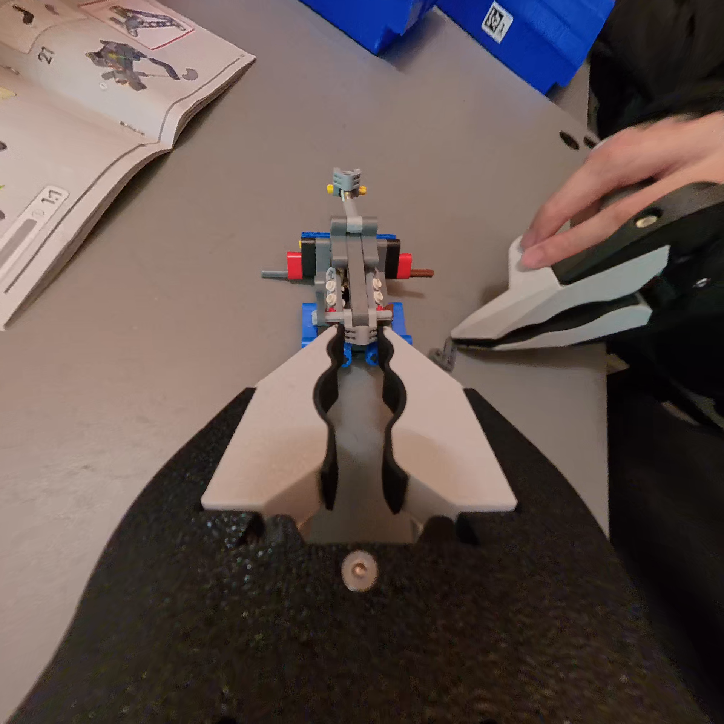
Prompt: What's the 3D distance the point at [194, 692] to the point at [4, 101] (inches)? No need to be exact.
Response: ~10 inches

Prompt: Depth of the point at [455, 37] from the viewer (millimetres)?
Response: ~412 millimetres

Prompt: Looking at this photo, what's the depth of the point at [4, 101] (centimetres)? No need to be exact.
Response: ~15 centimetres

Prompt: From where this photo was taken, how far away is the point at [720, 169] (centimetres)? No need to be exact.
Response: ~13 centimetres

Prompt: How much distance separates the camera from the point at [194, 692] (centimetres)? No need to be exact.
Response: ~4 centimetres

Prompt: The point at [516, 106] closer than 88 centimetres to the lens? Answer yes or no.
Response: yes

